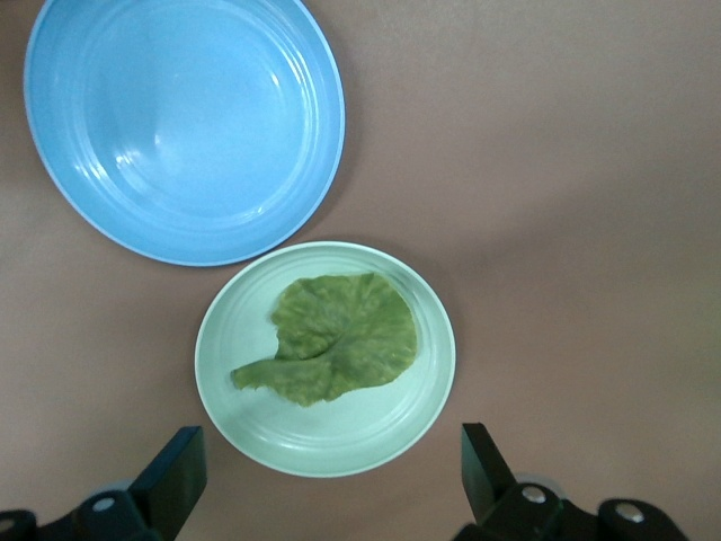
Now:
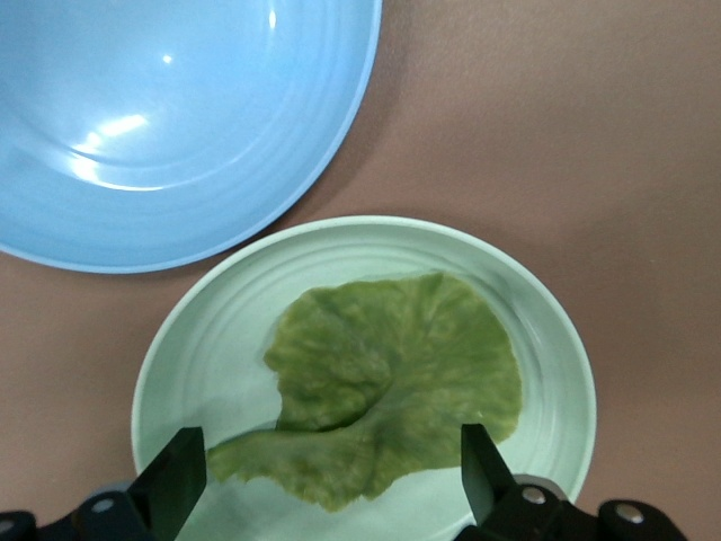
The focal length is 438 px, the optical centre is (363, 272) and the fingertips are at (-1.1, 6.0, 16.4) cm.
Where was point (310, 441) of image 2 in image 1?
[294, 365]
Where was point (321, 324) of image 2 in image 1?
[304, 298]
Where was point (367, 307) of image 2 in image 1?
[331, 290]
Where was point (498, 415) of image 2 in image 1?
[404, 355]
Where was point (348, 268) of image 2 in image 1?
[321, 268]
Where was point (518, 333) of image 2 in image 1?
[417, 308]
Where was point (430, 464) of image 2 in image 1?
[364, 384]
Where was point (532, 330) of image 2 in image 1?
[424, 308]
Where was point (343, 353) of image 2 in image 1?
[316, 315]
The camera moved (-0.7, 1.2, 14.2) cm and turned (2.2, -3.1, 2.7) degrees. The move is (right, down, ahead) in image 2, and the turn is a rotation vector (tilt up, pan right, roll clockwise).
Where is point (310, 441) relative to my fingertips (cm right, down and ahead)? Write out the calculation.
In image 1: (294, 365)
Lens distortion: small
With the camera's turn undone = (294, 365) rotated by (-2.2, 3.1, -2.7) degrees = (322, 385)
Shift in y = 385 − 441 = -56 px
Pixels from centre = 385 − 272 = 113 px
Depth = (focal length × move down − pixels from centre × move ahead) ÷ shift = (438 × 1.2 − 113 × 14.2) ÷ (-56) = (525.6 − 1604.6) ÷ (-56) = -1079 ÷ (-56) = 19.3 cm
Right of the camera = (x − centre x) × depth ÷ focal length = (310 − 363) × 19.3 ÷ 438 = -2.3 cm
Down from the camera = (y − centre y) × depth ÷ focal length = (441 − 272) × 19.3 ÷ 438 = 7.4 cm
From the fingertips = (right, down, depth) − fingertips = (-2.3, 7.4, 19.3) − (-1.1, 6.0, 16.4) = (-1.2, 1.4, 2.9) cm
If I closed now, would that point be between the fingertips? no
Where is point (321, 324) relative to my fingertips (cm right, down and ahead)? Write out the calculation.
In image 1: (304, 298)
Lens distortion: small
With the camera's turn undone = (304, 298) rotated by (-2.2, 3.1, -2.7) degrees = (330, 317)
Shift in x = 330 − 321 = 9 px, too small to triangulate
Depth ≈ 18.8 cm
Right of the camera = (x − centre x) × depth ÷ focal length = (321 − 363) × 18.8 ÷ 438 = -1.8 cm
Down from the camera = (y − centre y) × depth ÷ focal length = (324 − 272) × 18.8 ÷ 438 = 2.2 cm
From the fingertips = (right, down, depth) − fingertips = (-1.8, 2.2, 18.8) − (-1.1, 6.0, 16.4) = (-0.7, -3.8, 2.4) cm
If I closed now, would that point be between the fingertips? no
